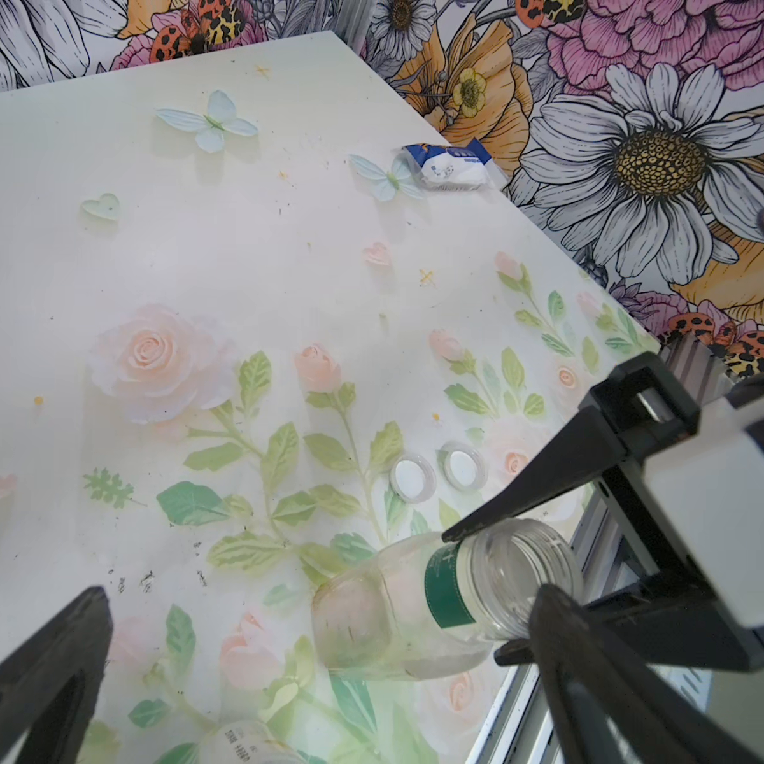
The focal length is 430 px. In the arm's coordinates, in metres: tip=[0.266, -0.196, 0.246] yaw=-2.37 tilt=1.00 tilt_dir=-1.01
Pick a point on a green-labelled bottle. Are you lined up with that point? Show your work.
Green-labelled bottle: pixel (423, 608)
Going straight down, the gripper lands at: (218, 616)
Gap right in the image ≈ 0.074 m
Gap up in the image ≈ 0.002 m
Image right, in the arm's axes = (cos(yaw), sin(yaw)) = (cos(-2.37), sin(-2.37)) = (-0.717, -0.697)
Image up, in the arm's axes = (-sin(yaw), cos(yaw)) = (0.697, -0.717)
Move = gap right · image right + gap up · image up = 0.074 · (-0.717, -0.697) + 0.002 · (0.697, -0.717) = (-0.052, -0.053) m
New position = tip + move = (0.266, -0.196) + (-0.052, -0.053) = (0.214, -0.249) m
Distance to move = √((-0.052)² + (-0.053)²) = 0.074 m
Lined up (within 0.02 m)? 0.074 ≥ 0.02, so no
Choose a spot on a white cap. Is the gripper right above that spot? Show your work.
White cap: pixel (413, 478)
Going straight down, the gripper lands at: (218, 616)
Gap right in the image ≈ 0.163 m
Gap up in the image ≈ 0.104 m
Image right, in the arm's axes = (cos(yaw), sin(yaw)) = (cos(-2.37), sin(-2.37)) = (-0.717, -0.697)
Image up, in the arm's axes = (-sin(yaw), cos(yaw)) = (0.697, -0.717)
Move = gap right · image right + gap up · image up = 0.163 · (-0.717, -0.697) + 0.104 · (0.697, -0.717) = (-0.044, -0.188) m
New position = tip + move = (0.266, -0.196) + (-0.044, -0.188) = (0.222, -0.384) m
Distance to move = √((-0.044)² + (-0.188)²) = 0.193 m
Lined up (within 0.02 m)? 0.193 ≥ 0.02, so no
